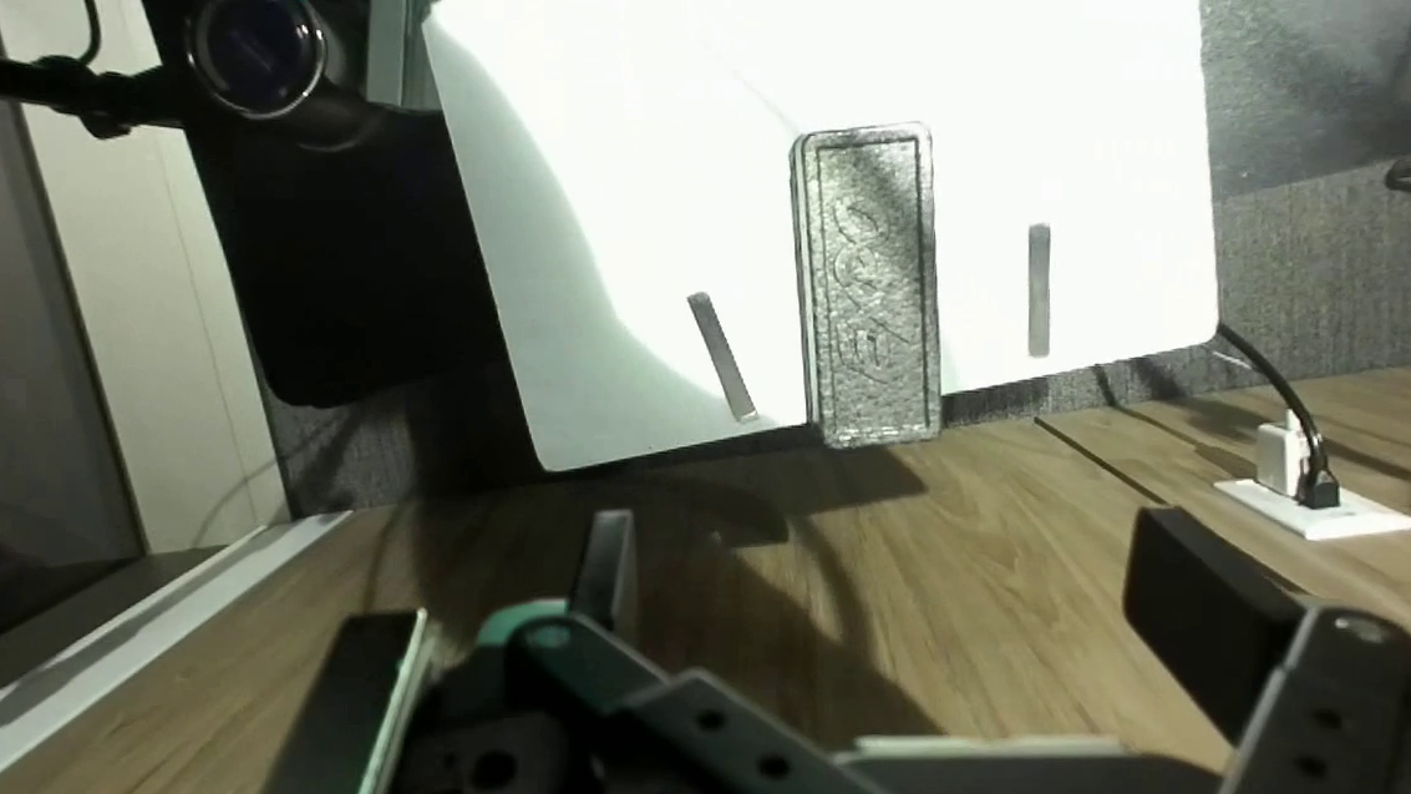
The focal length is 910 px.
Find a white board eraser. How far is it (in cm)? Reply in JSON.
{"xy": [872, 294], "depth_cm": 36.2}
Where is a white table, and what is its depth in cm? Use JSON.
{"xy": [624, 162], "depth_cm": 38.4}
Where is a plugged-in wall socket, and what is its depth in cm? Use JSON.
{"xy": [1315, 507], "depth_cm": 74.3}
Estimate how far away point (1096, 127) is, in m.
0.36
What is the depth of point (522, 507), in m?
1.14
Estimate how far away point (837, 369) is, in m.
0.37
